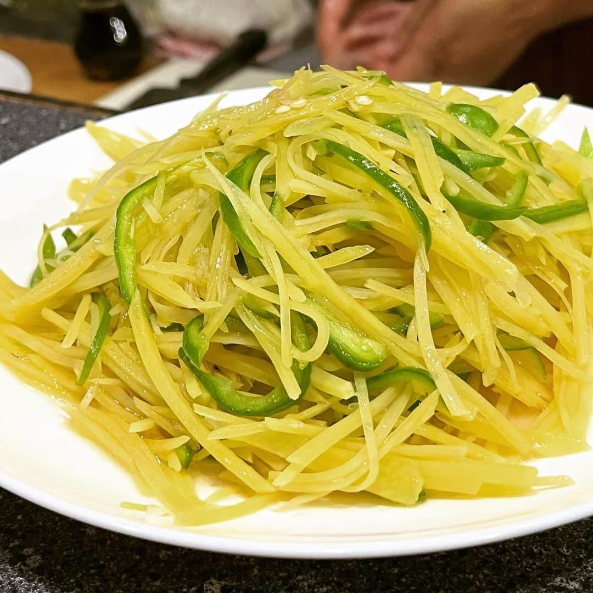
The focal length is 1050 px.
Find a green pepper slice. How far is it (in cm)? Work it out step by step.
Position in the image: (127, 224)
Opposite edges: (119, 289), (195, 158)
Size in the image = sqrt((195 - 119)^2 + (289 - 158)^2) = 151 px
Actual size: about 6.1 cm
Depth = focal length * actual size / size in the image = 1050 * 6.1 / 151 = 42.4 cm
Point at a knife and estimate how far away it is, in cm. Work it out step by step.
Position in the image: (208, 72)
Opposite edges: (126, 110), (267, 37)
Size in the image = sqrt((267 - 126)^2 + (110 - 37)^2) = 159 px
Actual size: about 12.7 cm
Depth = focal length * actual size / size in the image = 1050 * 12.7 / 159 = 83.9 cm
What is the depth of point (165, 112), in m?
0.564
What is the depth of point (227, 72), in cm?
85.1
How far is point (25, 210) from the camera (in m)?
0.507
